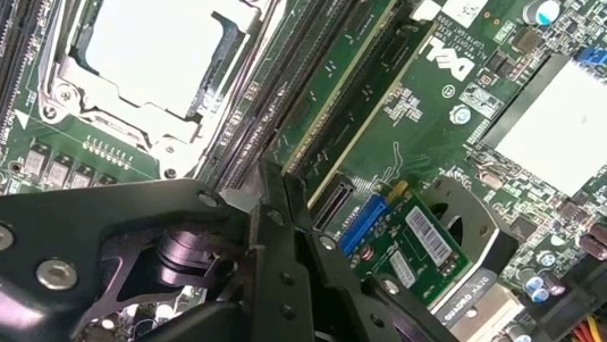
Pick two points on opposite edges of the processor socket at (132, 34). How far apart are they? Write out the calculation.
Real size: about 7.6 cm
Opposite edges: (58, 13), (252, 70)
Apparent size = sqrt((252 - 58)^2 + (70 - 13)^2) = 202 px
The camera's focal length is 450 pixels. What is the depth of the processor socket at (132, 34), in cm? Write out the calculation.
Distance = focal length * real size / apparent size = 450 * 7.6 / 202 = 16.9 cm
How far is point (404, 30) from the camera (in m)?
0.16
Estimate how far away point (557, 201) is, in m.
0.20
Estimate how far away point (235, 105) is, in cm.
18.3
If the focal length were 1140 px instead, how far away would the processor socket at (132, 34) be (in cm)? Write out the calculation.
Distance = focal length * real size / apparent size = 1140 * 7.6 / 202 = 42.9 cm
